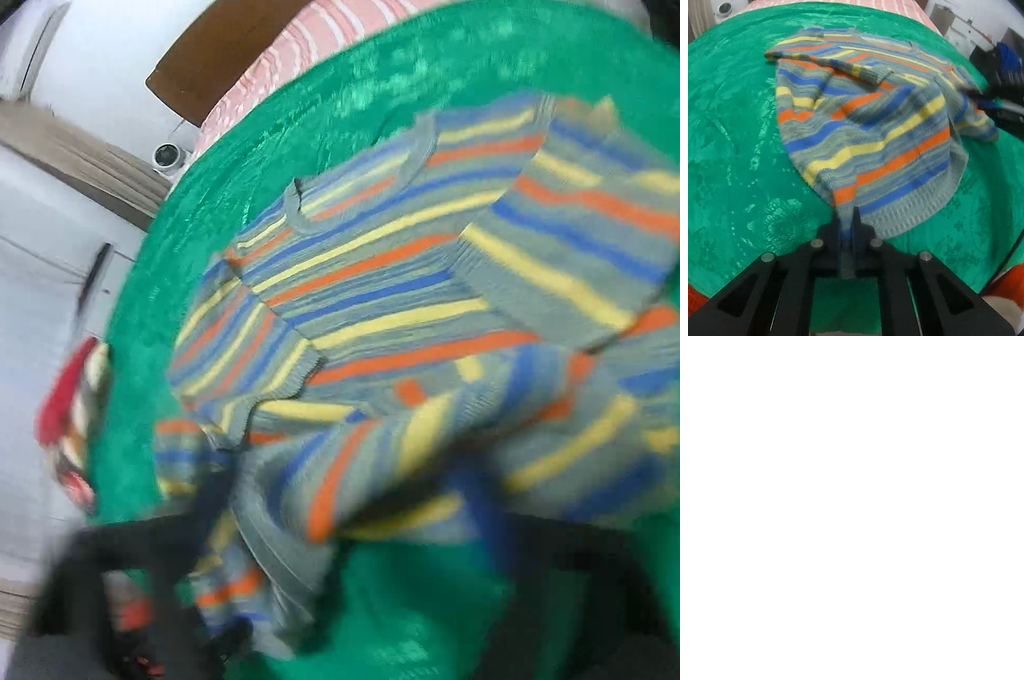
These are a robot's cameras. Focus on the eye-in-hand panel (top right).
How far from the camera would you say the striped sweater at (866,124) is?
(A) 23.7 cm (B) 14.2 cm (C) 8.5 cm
B
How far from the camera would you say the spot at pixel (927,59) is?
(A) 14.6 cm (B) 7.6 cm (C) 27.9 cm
C
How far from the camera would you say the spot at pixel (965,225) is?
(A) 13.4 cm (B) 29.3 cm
A
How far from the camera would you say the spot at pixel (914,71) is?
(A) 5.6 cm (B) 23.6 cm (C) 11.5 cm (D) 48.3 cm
B
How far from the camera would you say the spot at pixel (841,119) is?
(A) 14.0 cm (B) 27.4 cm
A
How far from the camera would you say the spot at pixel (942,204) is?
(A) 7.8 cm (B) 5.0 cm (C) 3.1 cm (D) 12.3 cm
D
